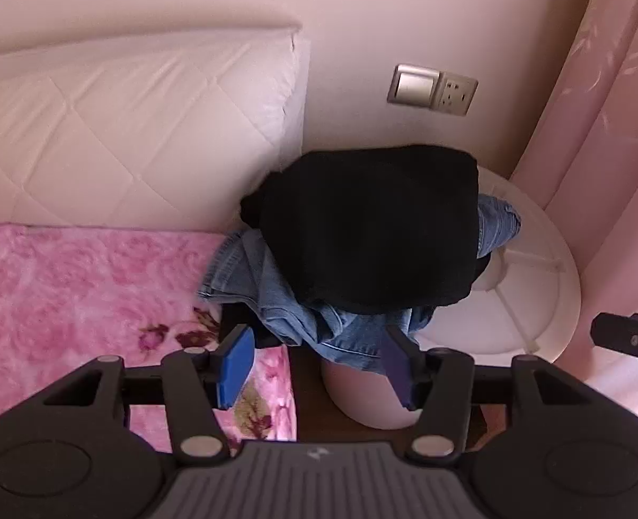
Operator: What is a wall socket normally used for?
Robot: It is used to supply electricity to devices that are plugged in.
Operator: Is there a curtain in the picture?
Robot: Yes, there is.
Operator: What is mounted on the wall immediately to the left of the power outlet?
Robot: It is a light switch.
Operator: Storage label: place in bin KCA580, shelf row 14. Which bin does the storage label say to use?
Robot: The label says to use bin KCA580.
Operator: Order the white quilted pillow at (103, 122) and the round white tub lid at (521, 302) by distance to the camera: which is closest?
Robot: The white quilted pillow is the nearer one.
